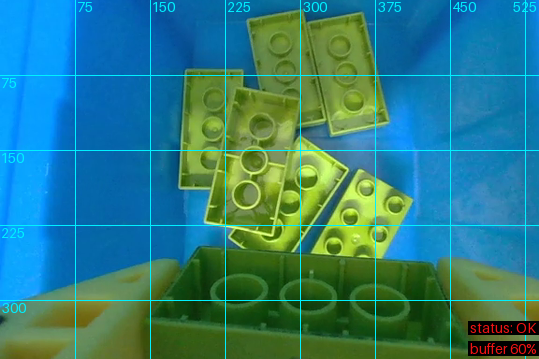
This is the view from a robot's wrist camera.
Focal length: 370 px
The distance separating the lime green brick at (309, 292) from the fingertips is 0.011 m.
